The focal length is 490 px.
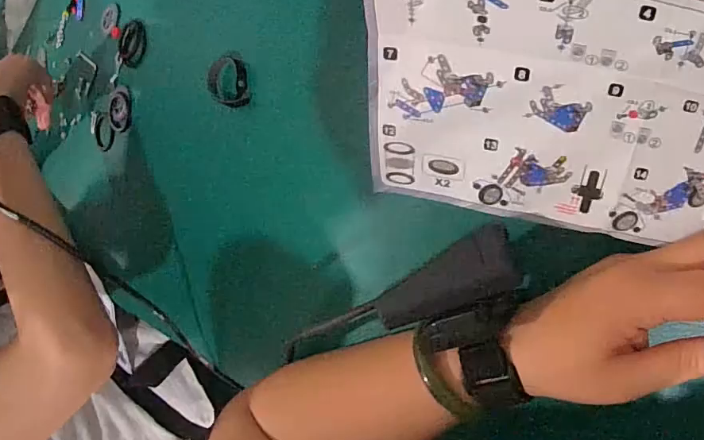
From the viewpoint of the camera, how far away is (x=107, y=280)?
452mm

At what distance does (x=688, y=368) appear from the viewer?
0.17 meters

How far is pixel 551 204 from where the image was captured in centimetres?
21.1

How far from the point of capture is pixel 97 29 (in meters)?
0.46

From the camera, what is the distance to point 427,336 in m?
0.23

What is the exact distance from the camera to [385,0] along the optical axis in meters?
0.17

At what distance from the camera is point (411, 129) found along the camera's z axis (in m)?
0.21

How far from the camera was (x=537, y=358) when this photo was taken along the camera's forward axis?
0.674 ft
